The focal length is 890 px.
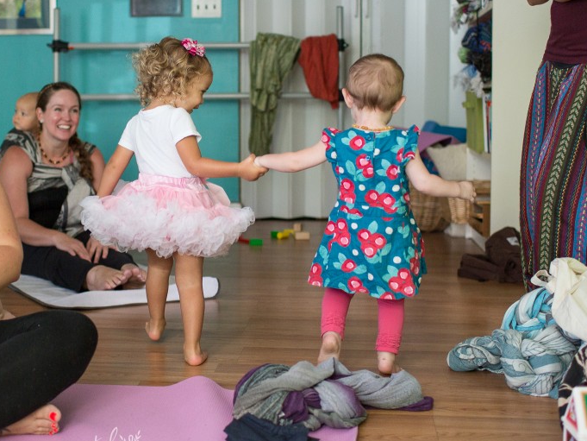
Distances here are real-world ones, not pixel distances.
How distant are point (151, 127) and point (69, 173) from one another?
1.20 m

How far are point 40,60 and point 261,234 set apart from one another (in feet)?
5.68

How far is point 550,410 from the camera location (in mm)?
1763

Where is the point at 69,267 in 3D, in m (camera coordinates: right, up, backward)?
(-0.77, -0.16, -3.02)

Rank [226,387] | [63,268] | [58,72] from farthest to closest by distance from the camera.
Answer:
[58,72] > [63,268] > [226,387]

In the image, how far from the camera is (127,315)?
265 centimetres

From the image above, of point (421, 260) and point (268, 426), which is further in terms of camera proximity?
point (421, 260)

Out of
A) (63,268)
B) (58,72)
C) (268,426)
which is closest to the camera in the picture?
(268,426)

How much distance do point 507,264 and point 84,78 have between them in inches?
118

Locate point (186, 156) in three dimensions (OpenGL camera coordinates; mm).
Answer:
(-256, 153, -2117)

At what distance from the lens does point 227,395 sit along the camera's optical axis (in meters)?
1.82

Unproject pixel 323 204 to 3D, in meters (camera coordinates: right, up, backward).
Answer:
(0.18, 0.09, -5.30)

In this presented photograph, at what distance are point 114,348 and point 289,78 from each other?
3.15m

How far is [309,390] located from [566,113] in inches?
35.4

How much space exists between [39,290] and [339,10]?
267cm

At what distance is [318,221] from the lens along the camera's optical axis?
5280mm

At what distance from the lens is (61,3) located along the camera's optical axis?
513 cm

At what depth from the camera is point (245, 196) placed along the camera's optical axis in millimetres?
5282

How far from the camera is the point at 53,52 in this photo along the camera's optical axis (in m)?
5.04

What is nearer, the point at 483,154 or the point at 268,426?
the point at 268,426

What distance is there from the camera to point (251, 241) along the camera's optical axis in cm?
426

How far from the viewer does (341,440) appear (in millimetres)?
1569
